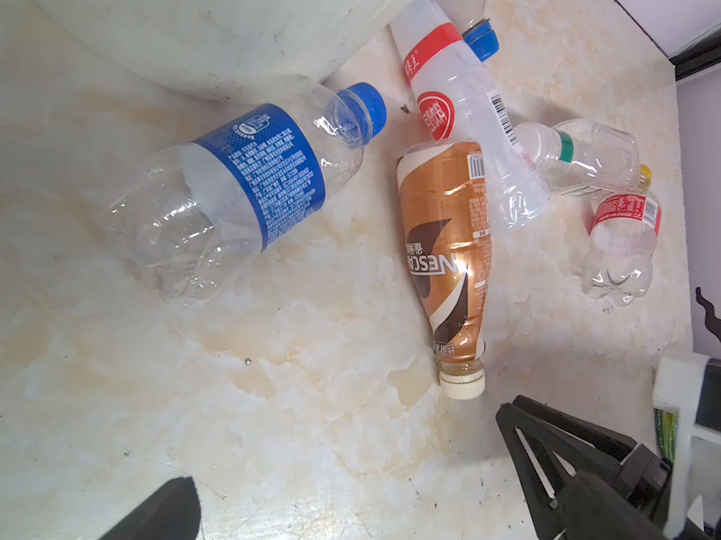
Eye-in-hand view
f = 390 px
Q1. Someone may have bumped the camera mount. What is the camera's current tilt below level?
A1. 57°

